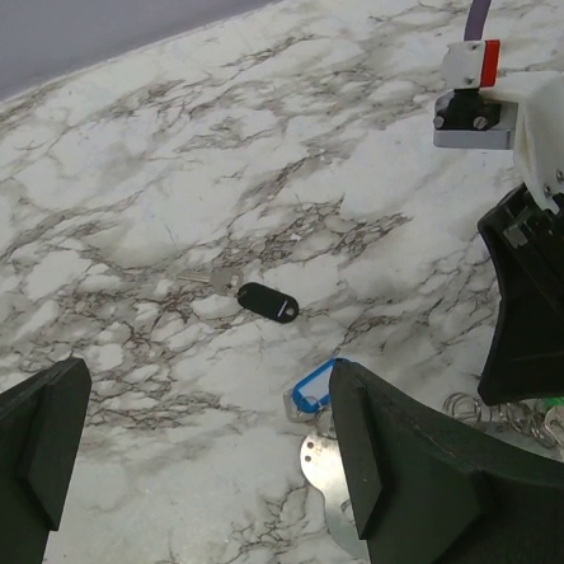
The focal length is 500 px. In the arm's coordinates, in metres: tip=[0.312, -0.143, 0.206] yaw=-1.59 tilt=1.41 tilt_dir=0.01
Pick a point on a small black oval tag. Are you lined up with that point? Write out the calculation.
Small black oval tag: at (261, 299)
Spot straight below the gripper: (262, 494)
Gap right in the picture ≈ 0.003 m
Gap up in the picture ≈ 0.137 m
Picture right, in the arm's axes = (cos(yaw), sin(yaw)) = (cos(-1.59), sin(-1.59)) = (-0.019, -1.000)
Picture up, in the arm's axes = (-sin(yaw), cos(yaw)) = (1.000, -0.019)
Move = gap right · picture right + gap up · picture up = 0.003 · (-0.019, -1.000) + 0.137 · (1.000, -0.019) = (0.137, -0.006) m
Target = tip + move = (0.312, -0.143) + (0.137, -0.006) = (0.449, -0.149) m
Distance to move = √(0.137² + (-0.006)²) = 0.137 m
Lined up (within 0.02 m)? 0.137 ≥ 0.02, so no
